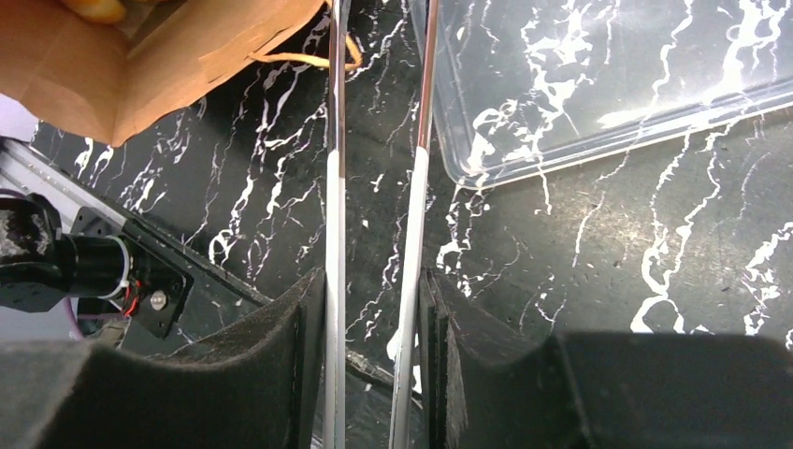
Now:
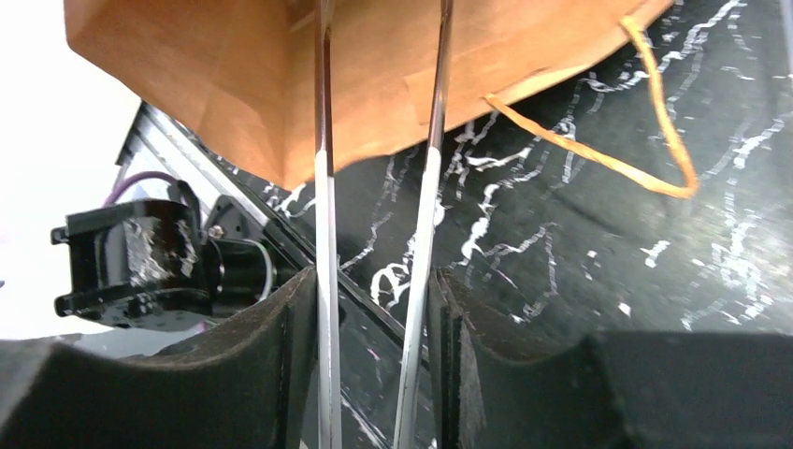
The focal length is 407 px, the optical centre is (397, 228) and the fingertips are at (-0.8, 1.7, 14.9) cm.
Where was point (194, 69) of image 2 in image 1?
[16, 66]
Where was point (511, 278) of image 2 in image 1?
[299, 220]
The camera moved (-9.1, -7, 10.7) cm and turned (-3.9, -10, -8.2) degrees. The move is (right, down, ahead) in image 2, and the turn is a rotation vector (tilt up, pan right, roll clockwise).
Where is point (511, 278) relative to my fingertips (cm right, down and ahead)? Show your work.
Same point in image 1: (299, 220)
Lens distortion: small
Corrected for the turn = (299, 220) rotated by (3.9, 10, 8.2) degrees = (375, 184)
Parallax in x = 375 − 511 = -136 px
Pixels from centre = 375 − 397 = -22 px
Depth = (focal length × move right − pixels from centre × move ahead) ÷ parallax = (407 × (-9.1) − (-22) × 10.7) ÷ (-136) = (-3703.7 − (-235.4)) ÷ (-136) = -3468.3 ÷ (-136) = 25.5 cm
Right of the camera = (x − centre x) × depth ÷ focal length = (511 − 397) × 25.5 ÷ 407 = 7.1 cm
Down from the camera = (y − centre y) × depth ÷ focal length = (278 − 228) × 25.5 ÷ 407 = 3.1 cm
From the fingertips = (right, down, depth) − fingertips = (7.1, 3.1, 25.5) − (-0.8, 1.7, 14.9) = (7.9, 1.4, 10.6) cm
Would closing now pinch that exact spot? no
